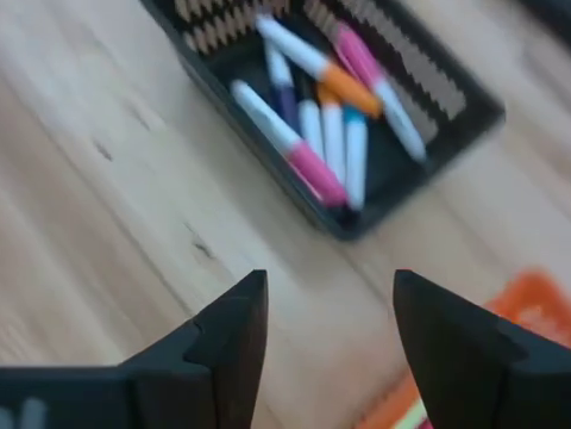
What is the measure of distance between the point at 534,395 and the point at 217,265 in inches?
6.40

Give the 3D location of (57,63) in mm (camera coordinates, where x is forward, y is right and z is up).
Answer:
(225, -132, 87)

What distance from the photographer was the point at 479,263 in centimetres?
21.7

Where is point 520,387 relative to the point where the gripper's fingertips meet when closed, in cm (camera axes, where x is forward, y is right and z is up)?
(-5.4, 2.1, -0.6)

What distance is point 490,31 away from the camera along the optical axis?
0.278 meters

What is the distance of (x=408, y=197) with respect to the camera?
16.5 centimetres

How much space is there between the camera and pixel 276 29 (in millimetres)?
223

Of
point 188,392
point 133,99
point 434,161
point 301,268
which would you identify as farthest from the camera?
point 133,99

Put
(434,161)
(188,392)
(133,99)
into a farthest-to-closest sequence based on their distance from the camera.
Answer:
1. (133,99)
2. (434,161)
3. (188,392)

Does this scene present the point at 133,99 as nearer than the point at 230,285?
No

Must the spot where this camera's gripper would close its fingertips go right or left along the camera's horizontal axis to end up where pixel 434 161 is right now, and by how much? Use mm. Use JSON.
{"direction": "right", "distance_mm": 58}

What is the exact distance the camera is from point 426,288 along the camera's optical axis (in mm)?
90

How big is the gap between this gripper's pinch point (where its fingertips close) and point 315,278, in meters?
0.095

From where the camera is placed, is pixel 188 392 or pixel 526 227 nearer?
pixel 188 392

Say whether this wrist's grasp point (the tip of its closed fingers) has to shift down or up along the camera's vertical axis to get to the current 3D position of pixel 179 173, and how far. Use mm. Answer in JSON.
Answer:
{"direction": "up", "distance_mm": 42}

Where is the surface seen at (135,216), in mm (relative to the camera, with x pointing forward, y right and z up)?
(202, -78, -1)

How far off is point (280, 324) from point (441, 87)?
5.93 inches

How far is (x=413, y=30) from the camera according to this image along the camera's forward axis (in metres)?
0.201

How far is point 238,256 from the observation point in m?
0.202

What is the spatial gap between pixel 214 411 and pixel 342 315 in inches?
5.72

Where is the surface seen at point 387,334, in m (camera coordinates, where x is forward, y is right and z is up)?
(0.198, 0.053, -0.062)

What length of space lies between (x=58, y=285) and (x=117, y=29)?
0.156m

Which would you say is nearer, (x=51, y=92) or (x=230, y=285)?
(x=230, y=285)

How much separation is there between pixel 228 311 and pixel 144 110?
0.178 metres

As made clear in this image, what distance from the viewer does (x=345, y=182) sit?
0.674 ft

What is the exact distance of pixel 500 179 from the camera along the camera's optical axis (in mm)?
237

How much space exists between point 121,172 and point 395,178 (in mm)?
152
